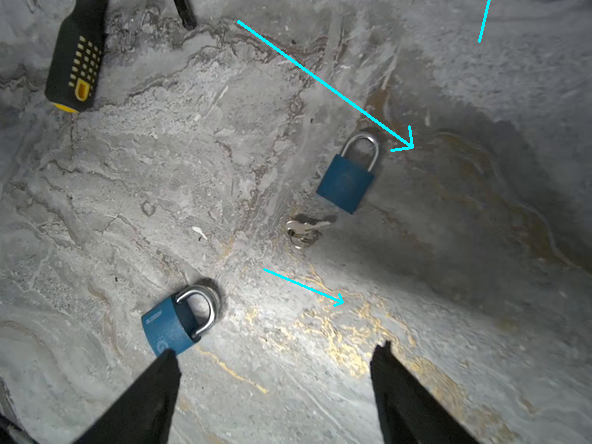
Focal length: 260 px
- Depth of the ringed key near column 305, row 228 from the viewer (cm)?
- 16.6cm
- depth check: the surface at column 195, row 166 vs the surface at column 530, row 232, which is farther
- the surface at column 195, row 166
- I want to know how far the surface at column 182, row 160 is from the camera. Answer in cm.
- 18.7cm
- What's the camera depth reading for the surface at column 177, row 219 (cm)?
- 19.1cm
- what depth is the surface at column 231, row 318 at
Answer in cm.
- 18.3cm
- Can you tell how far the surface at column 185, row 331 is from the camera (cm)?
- 17.7cm
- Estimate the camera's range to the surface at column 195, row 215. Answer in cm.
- 18.7cm
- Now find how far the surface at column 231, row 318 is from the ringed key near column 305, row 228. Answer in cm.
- 8.1cm
